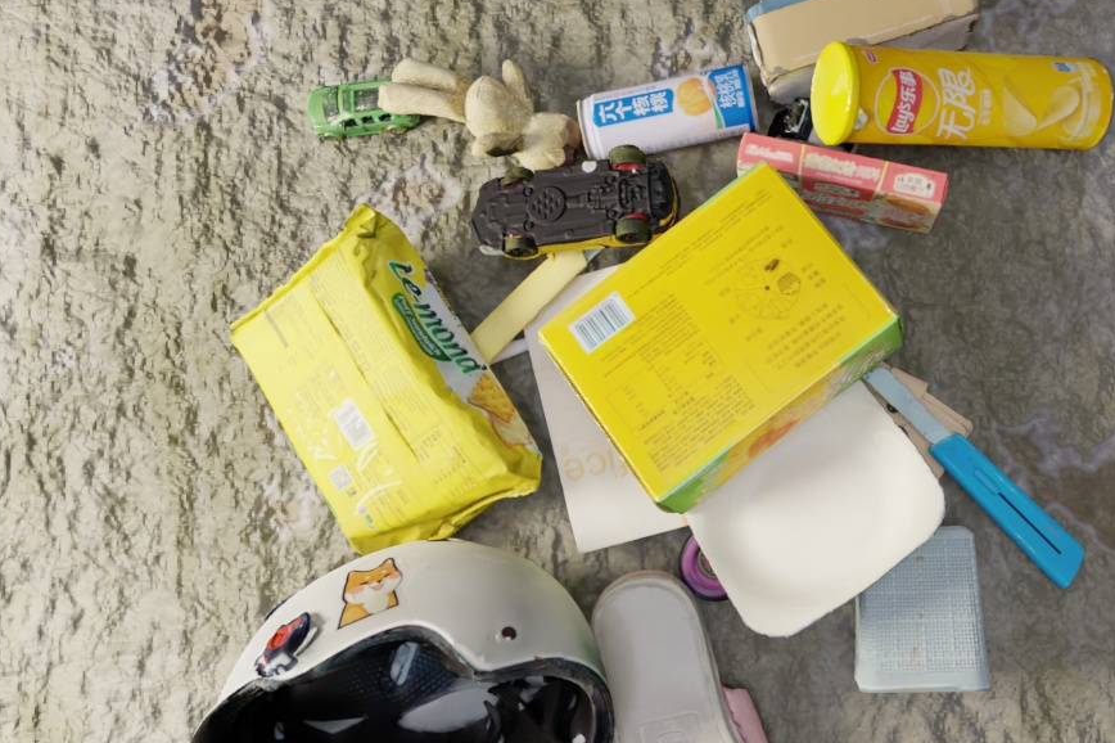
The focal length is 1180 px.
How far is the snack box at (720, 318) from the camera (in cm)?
83.6
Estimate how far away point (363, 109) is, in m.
0.92
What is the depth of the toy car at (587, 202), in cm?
87.2
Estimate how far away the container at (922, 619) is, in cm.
84.7
